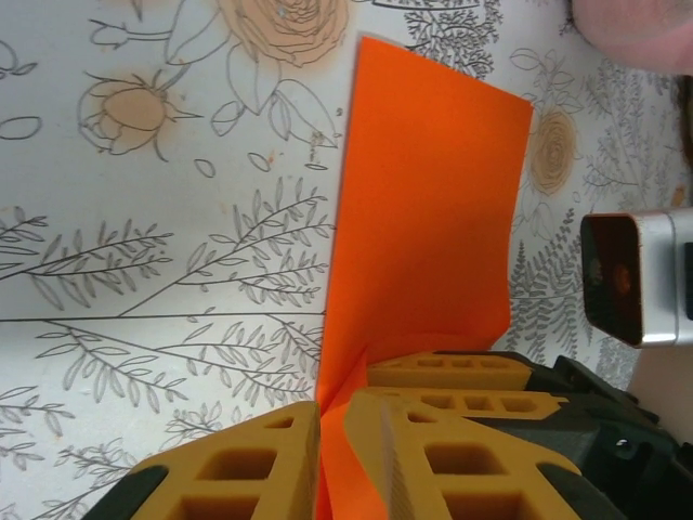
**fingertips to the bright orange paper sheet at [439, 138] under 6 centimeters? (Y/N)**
N

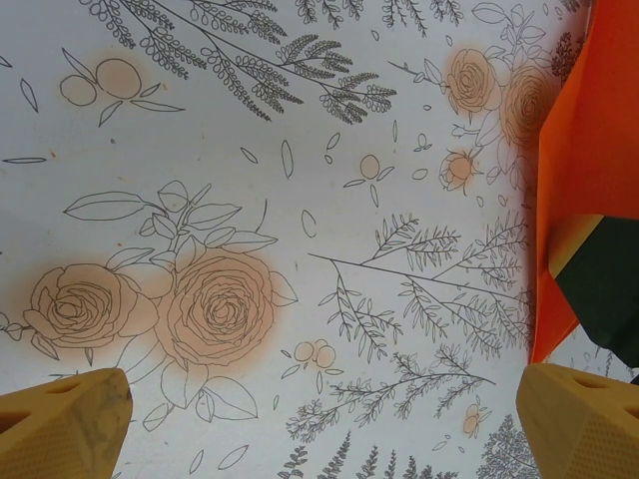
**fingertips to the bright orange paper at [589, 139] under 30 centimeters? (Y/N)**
Y

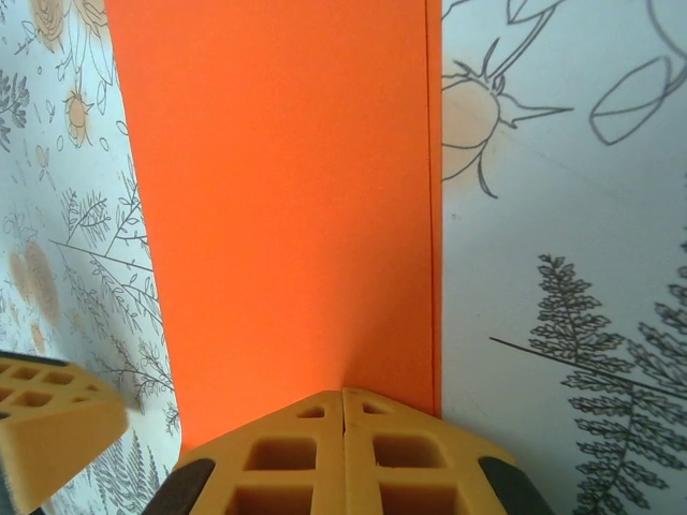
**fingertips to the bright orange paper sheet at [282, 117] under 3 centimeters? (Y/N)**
N

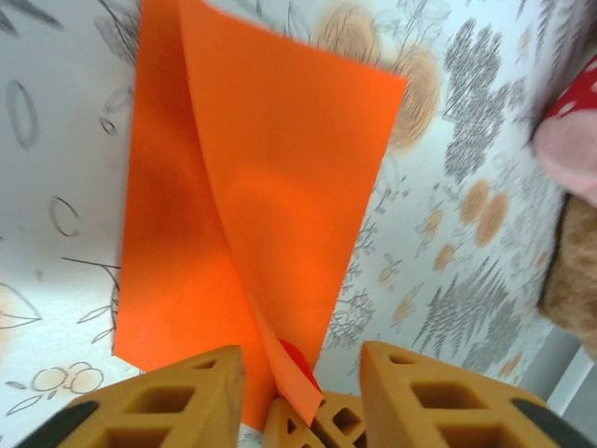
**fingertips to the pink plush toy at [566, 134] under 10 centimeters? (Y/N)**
N

